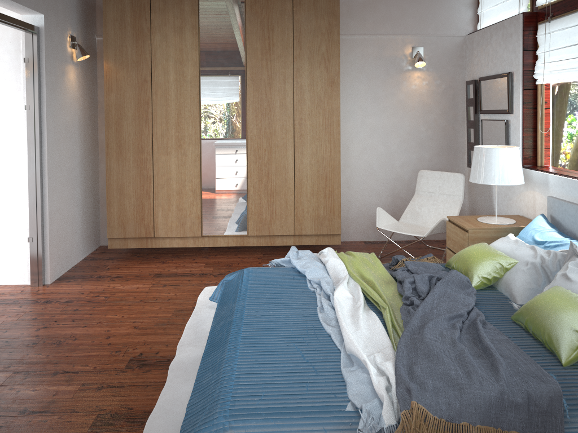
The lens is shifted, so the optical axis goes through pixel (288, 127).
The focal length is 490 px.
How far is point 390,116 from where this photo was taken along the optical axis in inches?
207

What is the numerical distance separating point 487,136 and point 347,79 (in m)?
1.51

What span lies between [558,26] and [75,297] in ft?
13.7

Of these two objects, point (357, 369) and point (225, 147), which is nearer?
point (357, 369)

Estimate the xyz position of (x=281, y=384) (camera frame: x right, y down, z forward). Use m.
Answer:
(-0.03, 1.02, 1.95)

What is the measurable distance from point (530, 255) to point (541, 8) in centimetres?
213

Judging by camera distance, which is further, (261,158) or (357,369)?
(261,158)

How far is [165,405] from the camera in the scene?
7.55 ft

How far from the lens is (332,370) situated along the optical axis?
2.05m

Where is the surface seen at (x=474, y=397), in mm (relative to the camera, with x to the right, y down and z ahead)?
(628, 916, 1668)

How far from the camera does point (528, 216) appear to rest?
13.1ft

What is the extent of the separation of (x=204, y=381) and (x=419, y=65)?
396cm

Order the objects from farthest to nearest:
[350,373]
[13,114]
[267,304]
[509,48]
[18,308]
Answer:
[509,48]
[13,114]
[18,308]
[267,304]
[350,373]

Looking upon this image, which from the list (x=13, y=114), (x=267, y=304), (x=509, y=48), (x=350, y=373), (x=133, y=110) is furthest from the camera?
(x=133, y=110)

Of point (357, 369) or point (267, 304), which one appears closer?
point (357, 369)

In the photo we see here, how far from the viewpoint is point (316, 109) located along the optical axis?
4.63 m

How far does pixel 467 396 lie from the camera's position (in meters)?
1.67

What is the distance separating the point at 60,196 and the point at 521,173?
3.76 m

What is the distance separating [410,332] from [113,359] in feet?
5.54

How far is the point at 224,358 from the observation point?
86.2 inches

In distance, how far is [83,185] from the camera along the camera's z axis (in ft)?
15.5

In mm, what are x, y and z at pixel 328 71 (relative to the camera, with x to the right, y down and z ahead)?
(368, -520, 4624)

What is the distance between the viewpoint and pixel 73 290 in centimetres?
386
